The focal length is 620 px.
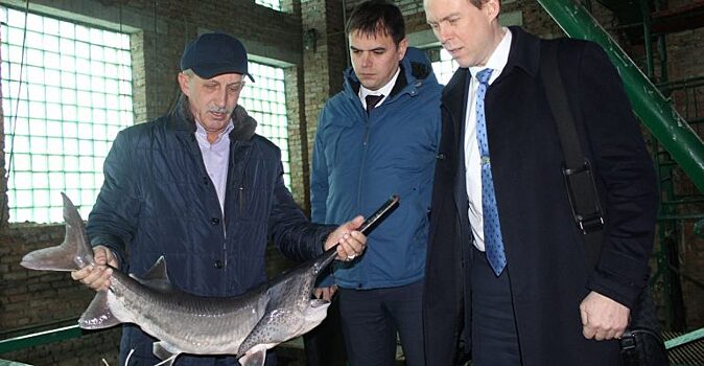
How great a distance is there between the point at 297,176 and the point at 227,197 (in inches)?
377

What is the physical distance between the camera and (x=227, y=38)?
88.1 inches

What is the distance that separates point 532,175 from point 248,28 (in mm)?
9861

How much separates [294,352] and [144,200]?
20.2 feet

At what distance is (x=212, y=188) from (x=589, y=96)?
1.28 meters

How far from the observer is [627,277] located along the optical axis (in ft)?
5.59

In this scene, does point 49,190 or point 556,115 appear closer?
point 556,115

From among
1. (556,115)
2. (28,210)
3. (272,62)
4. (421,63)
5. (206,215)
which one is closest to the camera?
(556,115)

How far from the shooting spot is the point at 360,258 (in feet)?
9.09

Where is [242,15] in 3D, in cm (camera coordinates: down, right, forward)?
(-297, -194, 1098)

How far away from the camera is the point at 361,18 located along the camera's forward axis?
291 cm

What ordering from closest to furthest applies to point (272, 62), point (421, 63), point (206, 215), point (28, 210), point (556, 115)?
1. point (556, 115)
2. point (206, 215)
3. point (421, 63)
4. point (28, 210)
5. point (272, 62)

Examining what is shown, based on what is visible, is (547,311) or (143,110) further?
(143,110)

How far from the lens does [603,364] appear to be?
1.83m

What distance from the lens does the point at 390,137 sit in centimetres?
280

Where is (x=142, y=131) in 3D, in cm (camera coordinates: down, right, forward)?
(-19, -77, 227)

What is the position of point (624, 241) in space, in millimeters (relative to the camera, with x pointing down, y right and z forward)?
(161, 754, 1716)

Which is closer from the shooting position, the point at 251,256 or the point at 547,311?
the point at 547,311

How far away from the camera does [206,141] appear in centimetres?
233

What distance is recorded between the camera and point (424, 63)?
2.99m

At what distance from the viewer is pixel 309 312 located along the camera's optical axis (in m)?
1.92

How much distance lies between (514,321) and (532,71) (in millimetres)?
803

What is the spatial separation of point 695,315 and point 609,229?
8437 millimetres
